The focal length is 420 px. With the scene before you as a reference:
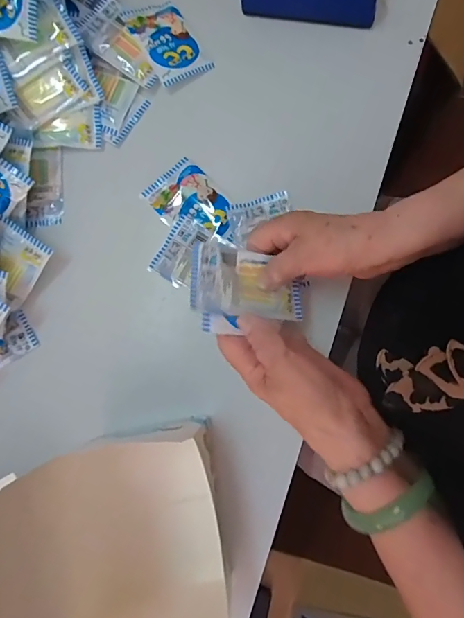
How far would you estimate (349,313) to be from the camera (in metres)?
0.543

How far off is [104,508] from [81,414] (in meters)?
0.100

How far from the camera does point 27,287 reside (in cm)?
43.6

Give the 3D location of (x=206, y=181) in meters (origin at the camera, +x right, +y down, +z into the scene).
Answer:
(-0.026, -0.138, 0.431)

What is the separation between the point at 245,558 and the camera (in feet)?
1.375

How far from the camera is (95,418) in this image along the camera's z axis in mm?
449

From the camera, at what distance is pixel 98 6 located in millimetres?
442

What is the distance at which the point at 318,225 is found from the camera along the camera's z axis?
0.321 metres

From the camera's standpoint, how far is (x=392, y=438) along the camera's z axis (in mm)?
310

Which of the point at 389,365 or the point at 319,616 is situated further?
the point at 319,616

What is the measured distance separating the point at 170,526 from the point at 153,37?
19.53 inches

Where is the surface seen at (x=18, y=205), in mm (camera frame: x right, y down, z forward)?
(-214, -108, 431)

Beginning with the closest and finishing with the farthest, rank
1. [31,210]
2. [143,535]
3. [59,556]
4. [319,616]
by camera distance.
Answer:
[59,556] < [143,535] < [31,210] < [319,616]

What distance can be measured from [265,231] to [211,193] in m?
0.106

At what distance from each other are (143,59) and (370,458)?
17.49 inches

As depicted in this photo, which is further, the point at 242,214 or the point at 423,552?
the point at 242,214

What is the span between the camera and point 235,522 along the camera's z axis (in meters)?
0.428

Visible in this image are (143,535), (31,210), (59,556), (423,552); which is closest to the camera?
(423,552)

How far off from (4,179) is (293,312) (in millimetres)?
304

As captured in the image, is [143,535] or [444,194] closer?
[444,194]

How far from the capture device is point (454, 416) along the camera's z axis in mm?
264

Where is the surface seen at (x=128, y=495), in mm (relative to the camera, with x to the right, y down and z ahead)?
(-87, 158, 397)

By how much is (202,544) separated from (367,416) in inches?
8.14
